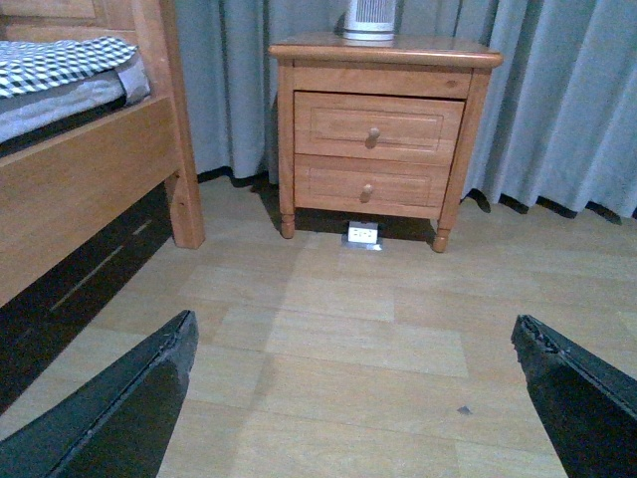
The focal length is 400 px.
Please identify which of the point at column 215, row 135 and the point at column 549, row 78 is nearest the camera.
point at column 549, row 78

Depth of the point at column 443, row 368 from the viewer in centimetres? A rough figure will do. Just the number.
73

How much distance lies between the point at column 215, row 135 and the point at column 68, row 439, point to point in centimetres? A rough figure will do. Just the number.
131

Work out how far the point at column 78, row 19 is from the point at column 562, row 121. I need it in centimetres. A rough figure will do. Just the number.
120

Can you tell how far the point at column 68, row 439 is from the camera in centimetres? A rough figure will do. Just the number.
6

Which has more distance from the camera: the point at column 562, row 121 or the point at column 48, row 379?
point at column 562, row 121

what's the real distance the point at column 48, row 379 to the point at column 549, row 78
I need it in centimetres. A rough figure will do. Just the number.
133

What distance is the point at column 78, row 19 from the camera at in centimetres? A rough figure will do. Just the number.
76

